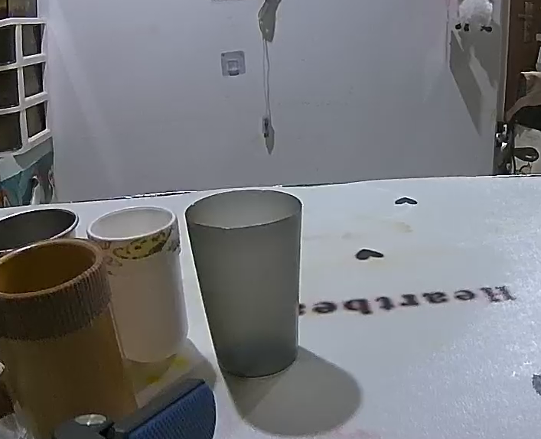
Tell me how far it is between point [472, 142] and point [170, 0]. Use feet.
approximately 3 feet
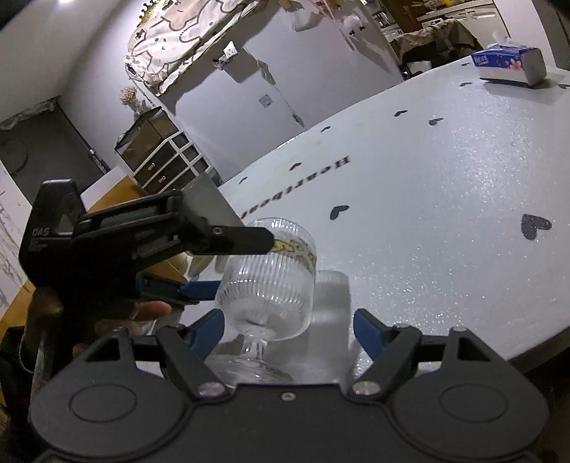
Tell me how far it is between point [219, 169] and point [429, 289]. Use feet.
approximately 5 feet
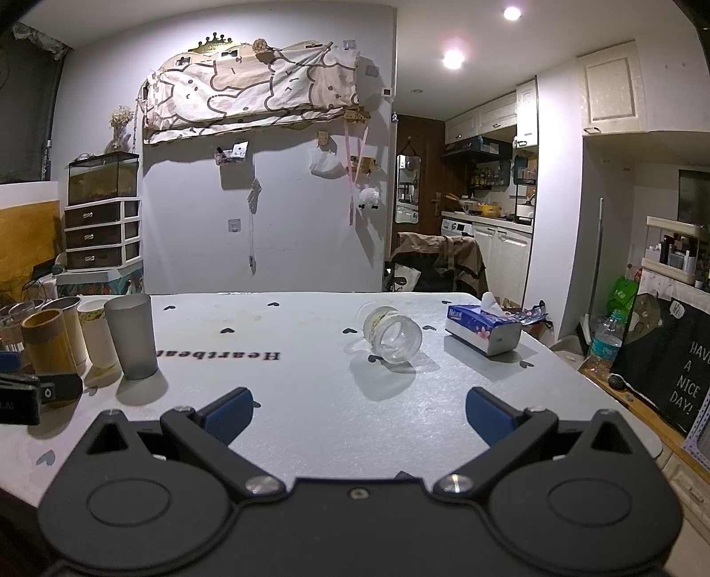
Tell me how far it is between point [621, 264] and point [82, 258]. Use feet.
approximately 9 feet
